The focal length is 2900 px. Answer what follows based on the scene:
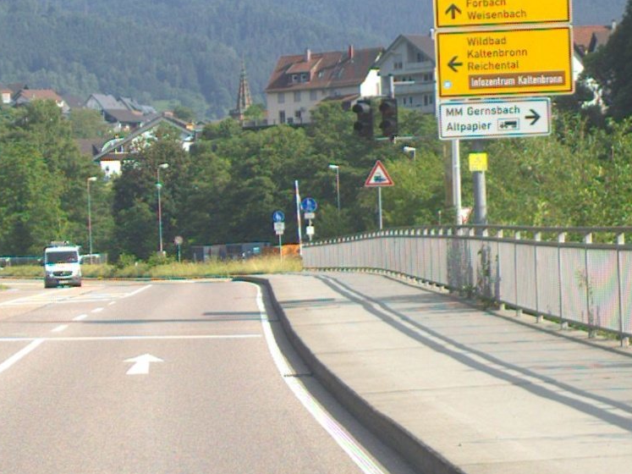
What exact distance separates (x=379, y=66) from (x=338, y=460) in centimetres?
2747

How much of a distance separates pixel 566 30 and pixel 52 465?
28.2 meters

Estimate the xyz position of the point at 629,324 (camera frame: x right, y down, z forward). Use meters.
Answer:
(3.28, 0.91, 30.56)

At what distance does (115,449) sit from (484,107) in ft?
86.5

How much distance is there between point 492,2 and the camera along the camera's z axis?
4696 cm

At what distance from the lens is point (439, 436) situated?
1979cm

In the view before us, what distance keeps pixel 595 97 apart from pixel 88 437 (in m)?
25.3

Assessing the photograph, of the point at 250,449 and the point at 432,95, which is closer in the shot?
the point at 250,449

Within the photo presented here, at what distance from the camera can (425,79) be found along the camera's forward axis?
155ft

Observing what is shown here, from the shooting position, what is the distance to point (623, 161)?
4832 centimetres

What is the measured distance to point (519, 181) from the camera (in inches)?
1923

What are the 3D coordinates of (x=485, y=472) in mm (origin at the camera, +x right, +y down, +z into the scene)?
(973, 1347, 16756)

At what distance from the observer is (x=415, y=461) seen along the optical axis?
1990 centimetres

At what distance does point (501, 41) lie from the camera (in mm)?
46951

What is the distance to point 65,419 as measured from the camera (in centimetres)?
2503

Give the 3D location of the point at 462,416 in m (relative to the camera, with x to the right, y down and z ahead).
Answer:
(1.10, 1.33, 21.76)

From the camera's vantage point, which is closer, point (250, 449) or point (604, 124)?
point (250, 449)

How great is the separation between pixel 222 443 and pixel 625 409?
3012mm

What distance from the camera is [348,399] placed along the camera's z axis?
27527 mm

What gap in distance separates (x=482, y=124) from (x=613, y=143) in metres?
2.54
